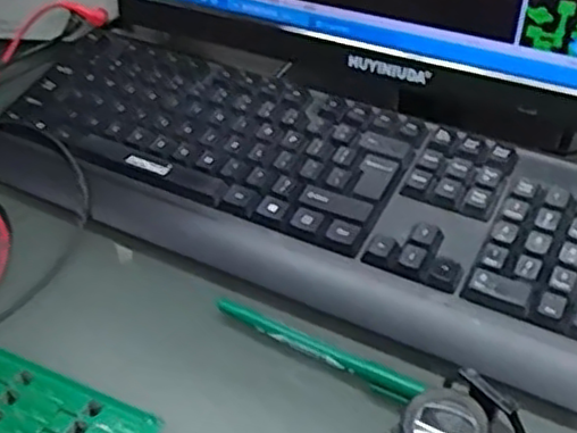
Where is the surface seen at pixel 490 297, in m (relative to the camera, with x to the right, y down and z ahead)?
(0.112, 0.045, 0.439)

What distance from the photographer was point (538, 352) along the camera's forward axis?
0.42 meters

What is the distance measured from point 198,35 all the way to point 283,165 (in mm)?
168

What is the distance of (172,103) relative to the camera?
0.57 metres

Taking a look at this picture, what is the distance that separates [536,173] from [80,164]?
0.30 metres

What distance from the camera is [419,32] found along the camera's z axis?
498mm

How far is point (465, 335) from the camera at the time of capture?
43.7 centimetres

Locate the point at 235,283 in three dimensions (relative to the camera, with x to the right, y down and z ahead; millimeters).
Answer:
(-32, 41, 479)

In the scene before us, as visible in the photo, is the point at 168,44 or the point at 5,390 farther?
the point at 168,44

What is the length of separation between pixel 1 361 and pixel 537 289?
294mm

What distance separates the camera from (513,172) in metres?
0.50

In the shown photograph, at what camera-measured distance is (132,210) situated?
0.52 meters

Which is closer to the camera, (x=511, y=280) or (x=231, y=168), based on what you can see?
(x=511, y=280)

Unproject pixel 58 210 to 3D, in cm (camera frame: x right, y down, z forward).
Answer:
(-15.9, -0.4, 53.7)

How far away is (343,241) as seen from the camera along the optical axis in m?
0.47

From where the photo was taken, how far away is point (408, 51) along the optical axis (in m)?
0.51

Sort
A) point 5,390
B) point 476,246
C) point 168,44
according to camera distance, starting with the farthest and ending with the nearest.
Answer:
point 168,44 > point 476,246 > point 5,390

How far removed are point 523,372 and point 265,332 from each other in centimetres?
14.2

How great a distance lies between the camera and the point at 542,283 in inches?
17.25

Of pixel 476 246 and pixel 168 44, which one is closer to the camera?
pixel 476 246

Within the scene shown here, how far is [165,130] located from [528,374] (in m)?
0.29

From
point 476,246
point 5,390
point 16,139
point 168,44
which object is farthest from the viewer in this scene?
point 168,44

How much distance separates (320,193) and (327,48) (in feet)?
0.37
